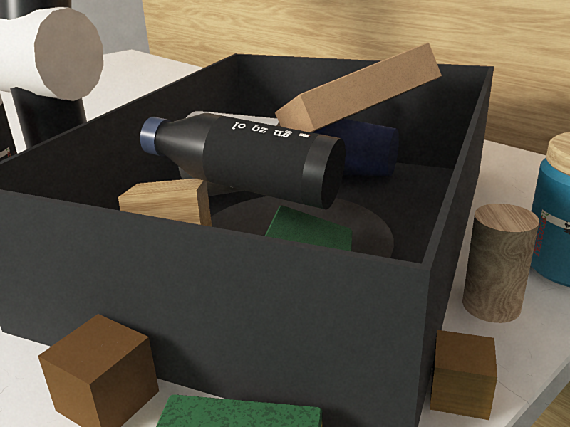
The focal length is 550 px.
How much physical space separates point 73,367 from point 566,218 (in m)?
0.348

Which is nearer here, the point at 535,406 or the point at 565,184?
the point at 535,406

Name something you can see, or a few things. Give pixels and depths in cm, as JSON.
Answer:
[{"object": "cube", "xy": [100, 373], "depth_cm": 30.2}, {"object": "box", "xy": [360, 90], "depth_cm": 45.3}, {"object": "bottle", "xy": [251, 156], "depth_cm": 39.2}, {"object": "cylinder", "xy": [499, 261], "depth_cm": 37.2}]

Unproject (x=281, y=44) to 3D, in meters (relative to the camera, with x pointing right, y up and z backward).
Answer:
(-0.007, 0.314, -1.022)

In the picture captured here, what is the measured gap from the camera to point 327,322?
281mm

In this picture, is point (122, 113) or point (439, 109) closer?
point (122, 113)

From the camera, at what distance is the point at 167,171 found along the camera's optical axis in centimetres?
56.7

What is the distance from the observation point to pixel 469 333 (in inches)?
15.20

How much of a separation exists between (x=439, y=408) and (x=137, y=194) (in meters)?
0.245

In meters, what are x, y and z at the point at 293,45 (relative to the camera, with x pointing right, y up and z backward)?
(0.015, 0.304, -0.999)

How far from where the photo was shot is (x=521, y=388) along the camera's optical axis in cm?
34.0

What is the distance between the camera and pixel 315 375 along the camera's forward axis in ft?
0.990

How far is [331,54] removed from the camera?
93.7cm

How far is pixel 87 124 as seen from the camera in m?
0.450

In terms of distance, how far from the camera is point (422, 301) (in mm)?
254

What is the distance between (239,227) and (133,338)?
0.193 meters

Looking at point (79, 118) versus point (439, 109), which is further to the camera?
point (439, 109)

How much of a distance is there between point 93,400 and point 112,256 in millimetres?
80
